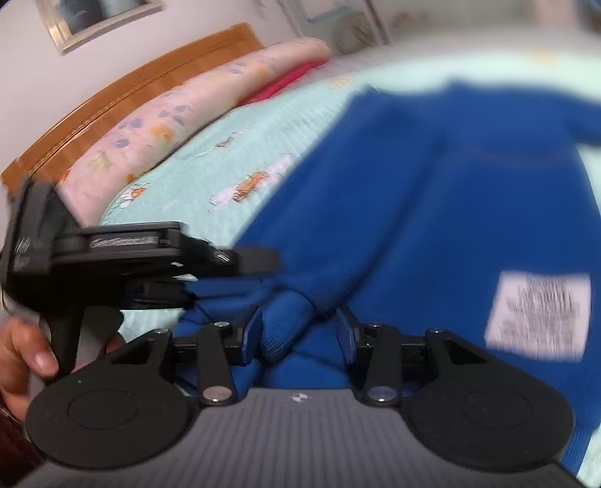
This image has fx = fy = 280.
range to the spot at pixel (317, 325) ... 14.7 centimeters
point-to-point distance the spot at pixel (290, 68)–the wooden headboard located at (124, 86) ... 87.4 centimeters
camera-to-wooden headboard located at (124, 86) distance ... 102.9 centimeters
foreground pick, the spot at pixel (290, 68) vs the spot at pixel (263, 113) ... the spot at pixel (263, 113)
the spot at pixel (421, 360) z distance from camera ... 8.2 centimeters
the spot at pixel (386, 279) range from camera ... 14.3 centimeters
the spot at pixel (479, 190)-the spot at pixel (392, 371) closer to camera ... the spot at pixel (392, 371)
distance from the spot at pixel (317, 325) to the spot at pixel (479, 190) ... 14.7 centimeters
